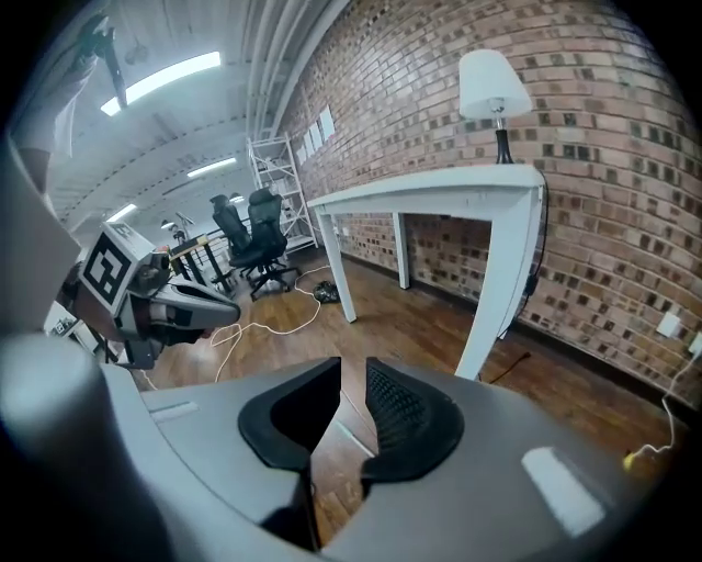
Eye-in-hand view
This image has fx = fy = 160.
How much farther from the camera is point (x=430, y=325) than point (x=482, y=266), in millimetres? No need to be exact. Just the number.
164
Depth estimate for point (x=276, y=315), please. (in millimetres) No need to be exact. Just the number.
1306
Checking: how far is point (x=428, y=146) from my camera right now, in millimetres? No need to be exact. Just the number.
696
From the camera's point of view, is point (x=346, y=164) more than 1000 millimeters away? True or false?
True
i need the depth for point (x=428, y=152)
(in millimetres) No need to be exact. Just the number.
713
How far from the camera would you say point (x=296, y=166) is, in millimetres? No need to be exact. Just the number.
2320
